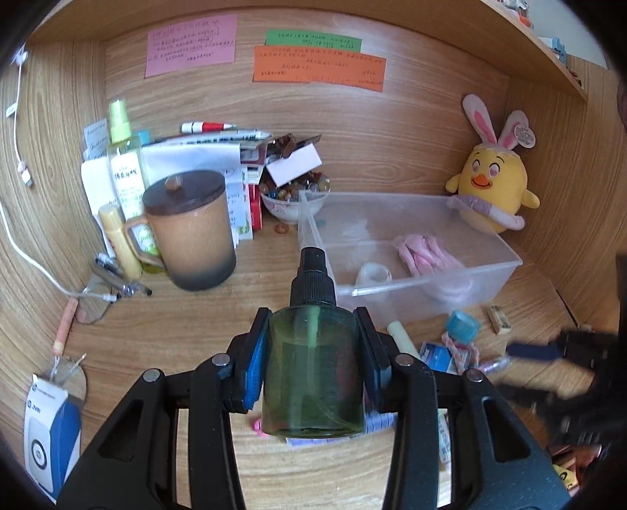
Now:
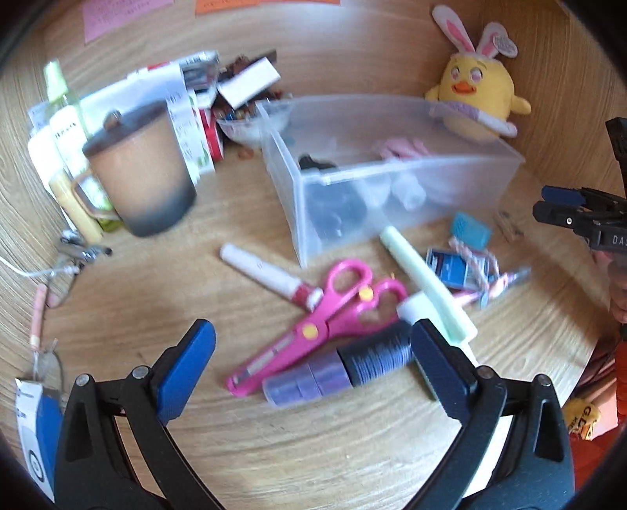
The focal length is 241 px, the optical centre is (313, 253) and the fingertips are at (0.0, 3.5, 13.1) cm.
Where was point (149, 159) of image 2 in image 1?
[205, 231]
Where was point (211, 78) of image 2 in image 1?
[262, 156]
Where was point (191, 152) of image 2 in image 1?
[235, 219]
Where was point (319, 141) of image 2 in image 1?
[347, 229]
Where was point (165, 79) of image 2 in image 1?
[224, 153]
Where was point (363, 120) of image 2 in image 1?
[387, 213]
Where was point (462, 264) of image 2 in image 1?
[448, 355]
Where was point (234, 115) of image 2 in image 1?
[277, 193]
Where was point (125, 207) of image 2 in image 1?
[174, 262]
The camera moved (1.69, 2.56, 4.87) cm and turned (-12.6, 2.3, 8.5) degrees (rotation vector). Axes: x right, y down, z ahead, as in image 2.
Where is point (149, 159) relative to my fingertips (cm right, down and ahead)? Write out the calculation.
In image 1: (205, 231)
Lens distortion: too large to triangulate
Depth by eye ≈ 15.1 cm
Right of the camera ≈ -13.2 cm
Down from the camera ≈ -7.6 cm
From the fingertips = (right, down, depth) - fingertips = (-13.2, -7.6, 15.1) - (0.0, 3.5, 13.1) = (-13.2, -11.1, 2.0) cm
Would closing now pinch that exact spot? no
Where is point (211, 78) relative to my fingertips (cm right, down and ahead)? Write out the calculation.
In image 1: (262, 156)
Lens distortion: too large to triangulate
Depth by eye ≈ 20.0 cm
Right of the camera ≈ -11.5 cm
Down from the camera ≈ -19.7 cm
From the fingertips = (right, down, depth) - fingertips = (-11.5, -19.7, 20.0) - (0.0, 3.5, 13.1) = (-11.5, -23.2, 6.9) cm
Would closing now pinch that exact spot? no
